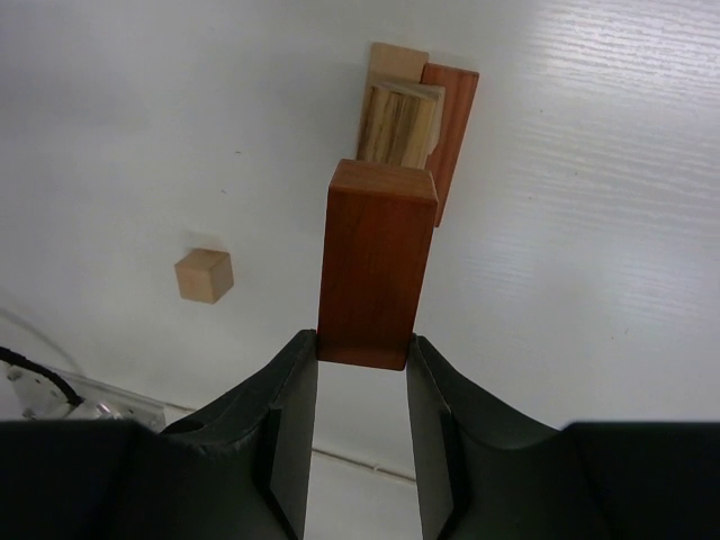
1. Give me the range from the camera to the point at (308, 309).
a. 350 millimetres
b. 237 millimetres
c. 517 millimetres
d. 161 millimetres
a
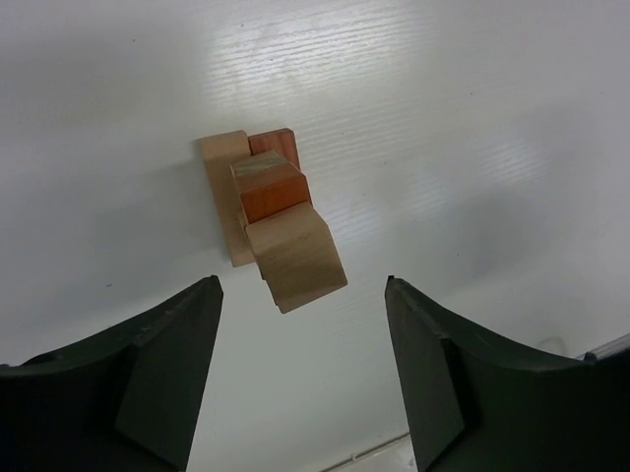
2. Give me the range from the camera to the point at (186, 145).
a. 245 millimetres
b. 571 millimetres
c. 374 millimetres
a
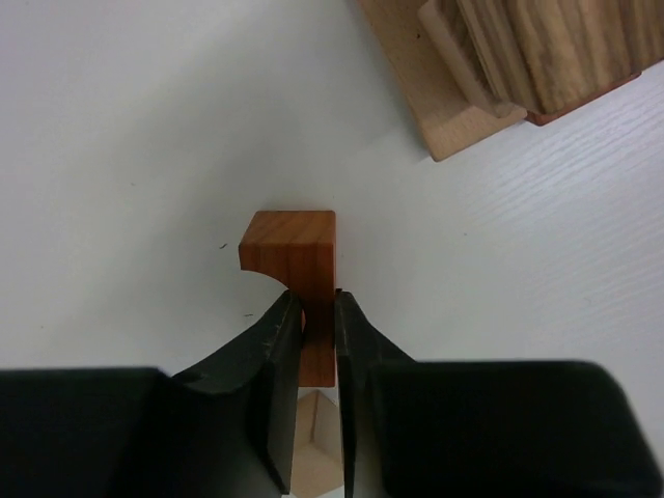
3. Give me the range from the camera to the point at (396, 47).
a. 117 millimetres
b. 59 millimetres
a
